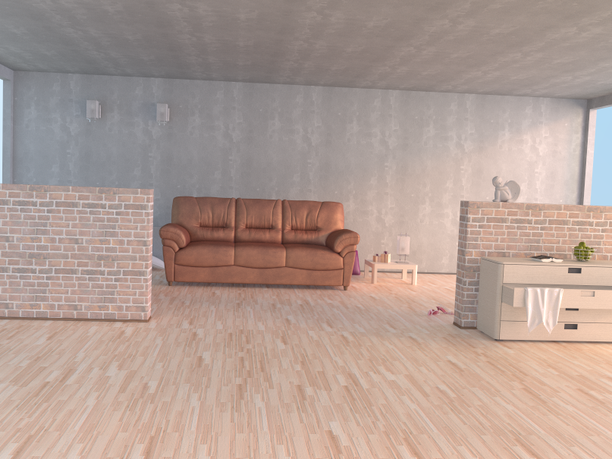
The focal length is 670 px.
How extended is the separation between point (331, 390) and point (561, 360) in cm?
186

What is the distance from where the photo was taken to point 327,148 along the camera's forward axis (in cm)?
905

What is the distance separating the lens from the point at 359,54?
6776 millimetres

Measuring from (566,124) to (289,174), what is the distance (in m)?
3.90

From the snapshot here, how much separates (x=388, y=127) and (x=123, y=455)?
23.1ft

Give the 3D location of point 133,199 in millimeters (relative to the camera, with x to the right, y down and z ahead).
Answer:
(-1356, -238, 5244)

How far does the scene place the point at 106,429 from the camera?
2995 mm

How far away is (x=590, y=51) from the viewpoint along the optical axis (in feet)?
20.6

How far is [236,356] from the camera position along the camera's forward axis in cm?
438

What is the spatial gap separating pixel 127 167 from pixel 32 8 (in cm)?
354

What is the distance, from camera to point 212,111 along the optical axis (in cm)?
885

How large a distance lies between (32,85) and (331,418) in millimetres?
7021

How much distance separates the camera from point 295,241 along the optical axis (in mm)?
7916

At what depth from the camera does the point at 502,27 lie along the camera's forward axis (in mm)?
5511

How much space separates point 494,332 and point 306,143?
178 inches

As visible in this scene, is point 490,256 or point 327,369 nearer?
point 327,369

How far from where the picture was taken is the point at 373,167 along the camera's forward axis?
913cm

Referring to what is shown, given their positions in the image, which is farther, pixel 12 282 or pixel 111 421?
pixel 12 282

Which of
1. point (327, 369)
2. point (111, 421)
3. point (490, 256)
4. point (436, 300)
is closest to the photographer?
point (111, 421)

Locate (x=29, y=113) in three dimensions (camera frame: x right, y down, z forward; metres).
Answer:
(-3.57, -1.50, 8.61)

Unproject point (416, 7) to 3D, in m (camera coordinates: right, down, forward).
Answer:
(0.82, -1.64, 5.00)

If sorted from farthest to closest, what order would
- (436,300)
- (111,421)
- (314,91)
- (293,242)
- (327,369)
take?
(314,91) > (293,242) > (436,300) > (327,369) > (111,421)

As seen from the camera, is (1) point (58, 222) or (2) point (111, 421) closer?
(2) point (111, 421)
